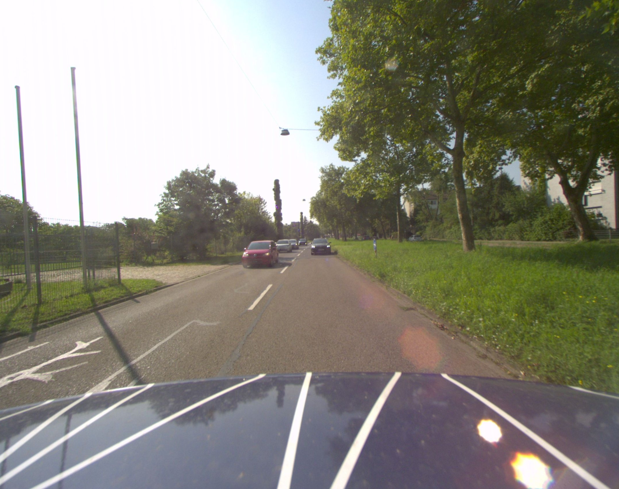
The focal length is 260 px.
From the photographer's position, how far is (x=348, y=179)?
25715mm

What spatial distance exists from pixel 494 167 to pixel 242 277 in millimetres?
24732

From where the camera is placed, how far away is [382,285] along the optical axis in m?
8.04

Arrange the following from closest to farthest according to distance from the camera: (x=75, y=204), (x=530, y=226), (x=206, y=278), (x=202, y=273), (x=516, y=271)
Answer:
(x=516, y=271), (x=75, y=204), (x=206, y=278), (x=202, y=273), (x=530, y=226)

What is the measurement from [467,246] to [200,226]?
1827 cm

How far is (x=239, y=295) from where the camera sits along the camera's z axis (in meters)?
7.85

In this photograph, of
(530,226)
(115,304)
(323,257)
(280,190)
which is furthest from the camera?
(280,190)

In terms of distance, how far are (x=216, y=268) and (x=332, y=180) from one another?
145 feet

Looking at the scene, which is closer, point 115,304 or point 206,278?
point 115,304

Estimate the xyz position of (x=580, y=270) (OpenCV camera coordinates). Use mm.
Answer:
(6224, 604, 6083)

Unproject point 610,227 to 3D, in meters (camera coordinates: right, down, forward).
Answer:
(28.73, -1.63, 25.23)

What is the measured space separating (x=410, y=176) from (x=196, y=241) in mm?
18275

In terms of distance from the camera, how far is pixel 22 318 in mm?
5503

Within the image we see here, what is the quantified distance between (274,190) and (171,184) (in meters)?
22.8

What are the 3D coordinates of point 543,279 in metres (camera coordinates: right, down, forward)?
(4.48, 0.68, 5.05)

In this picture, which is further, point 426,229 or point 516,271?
point 426,229

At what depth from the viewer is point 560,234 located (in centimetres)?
2751

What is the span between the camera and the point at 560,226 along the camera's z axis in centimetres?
2716

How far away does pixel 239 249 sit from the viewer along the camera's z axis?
30.9 m

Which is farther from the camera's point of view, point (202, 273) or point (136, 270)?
point (136, 270)

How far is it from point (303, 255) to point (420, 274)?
17.9m

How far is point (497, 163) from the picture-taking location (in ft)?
77.6

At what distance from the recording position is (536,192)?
3179 cm
